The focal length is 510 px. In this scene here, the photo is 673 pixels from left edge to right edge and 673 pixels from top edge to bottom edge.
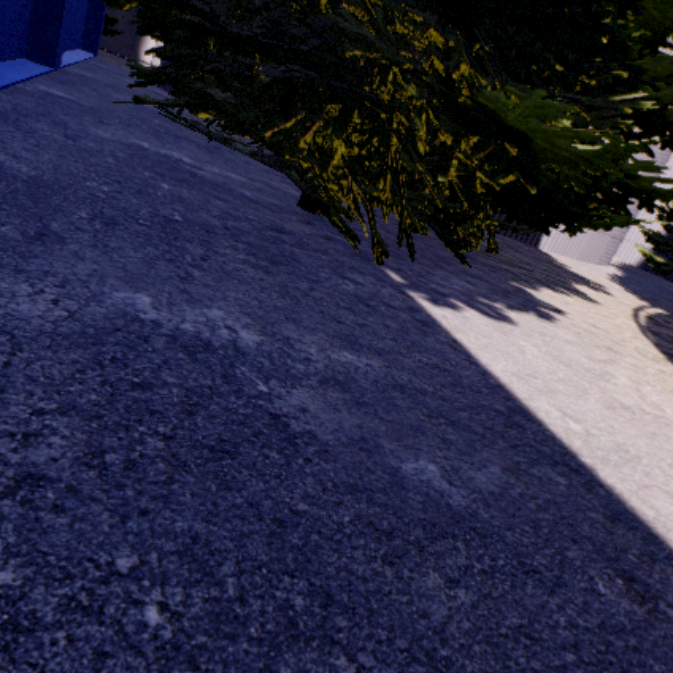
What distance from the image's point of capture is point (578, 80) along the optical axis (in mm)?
6623

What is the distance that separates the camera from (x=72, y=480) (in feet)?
4.97

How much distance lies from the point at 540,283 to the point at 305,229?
176 inches

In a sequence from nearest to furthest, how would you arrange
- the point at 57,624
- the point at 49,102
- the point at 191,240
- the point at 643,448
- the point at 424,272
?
the point at 57,624 < the point at 643,448 < the point at 191,240 < the point at 424,272 < the point at 49,102

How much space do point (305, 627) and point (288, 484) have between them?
0.51 m

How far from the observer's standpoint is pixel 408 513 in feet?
6.26

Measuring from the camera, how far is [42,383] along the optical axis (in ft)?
6.00

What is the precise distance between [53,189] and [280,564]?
3.33 meters

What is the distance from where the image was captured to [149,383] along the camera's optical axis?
2.05 metres

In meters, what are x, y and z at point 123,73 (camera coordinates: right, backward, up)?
(-6.60, -15.46, 8.20)

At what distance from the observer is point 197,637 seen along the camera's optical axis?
1251 millimetres

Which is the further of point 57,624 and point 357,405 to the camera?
point 357,405

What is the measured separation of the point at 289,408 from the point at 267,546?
29.8 inches

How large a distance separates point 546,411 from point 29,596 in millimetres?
2916

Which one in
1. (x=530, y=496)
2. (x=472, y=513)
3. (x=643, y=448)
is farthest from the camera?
(x=643, y=448)

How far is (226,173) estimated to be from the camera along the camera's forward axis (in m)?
6.67

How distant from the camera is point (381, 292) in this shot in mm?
4329

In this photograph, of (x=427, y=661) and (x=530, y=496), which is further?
(x=530, y=496)

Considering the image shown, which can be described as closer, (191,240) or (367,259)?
(191,240)

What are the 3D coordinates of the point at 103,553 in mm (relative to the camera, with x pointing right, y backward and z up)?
(-589, -1352, -546)

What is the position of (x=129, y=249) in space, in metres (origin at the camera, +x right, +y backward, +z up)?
(-1.28, -3.17, 0.55)

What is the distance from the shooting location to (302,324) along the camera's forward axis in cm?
311

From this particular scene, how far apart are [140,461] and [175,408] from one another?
12.6 inches
